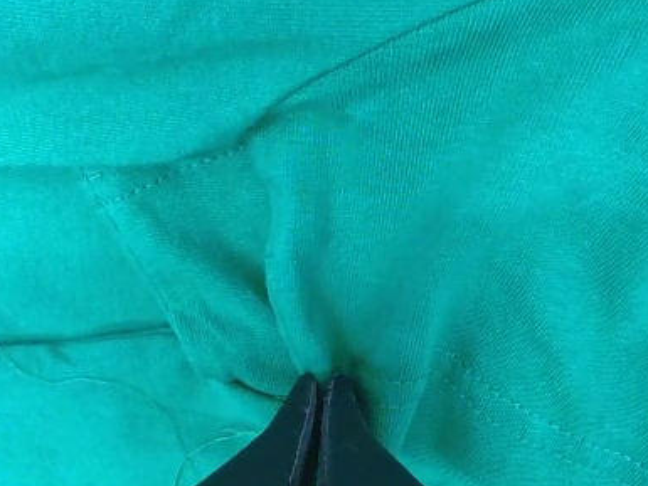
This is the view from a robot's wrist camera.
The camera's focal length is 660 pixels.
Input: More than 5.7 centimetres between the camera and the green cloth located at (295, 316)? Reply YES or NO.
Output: YES
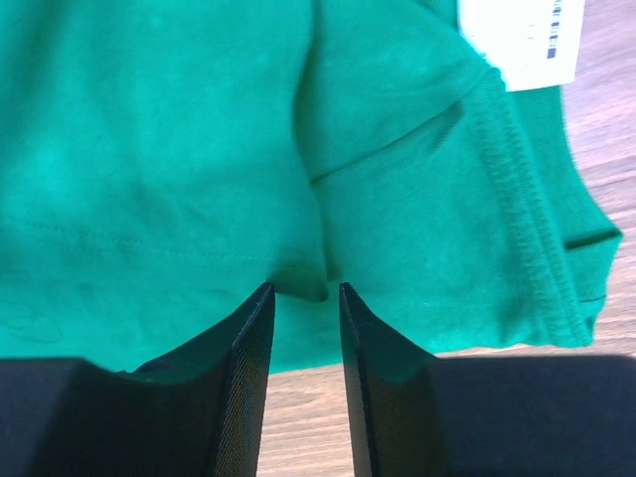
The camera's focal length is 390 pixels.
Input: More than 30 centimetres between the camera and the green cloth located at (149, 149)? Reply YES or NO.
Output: NO
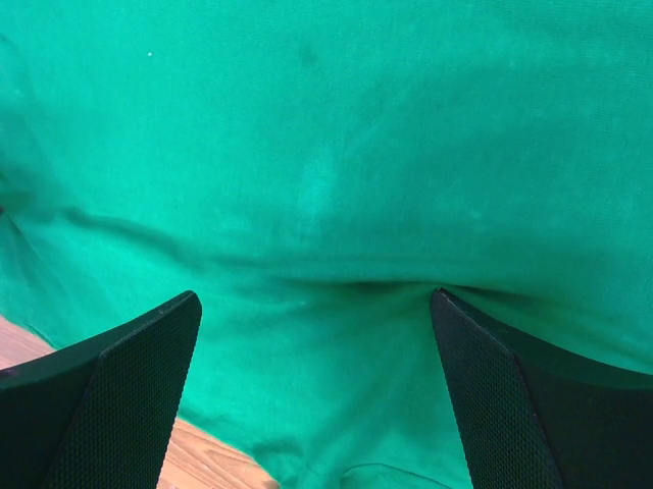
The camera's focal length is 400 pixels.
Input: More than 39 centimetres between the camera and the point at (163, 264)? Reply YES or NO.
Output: NO
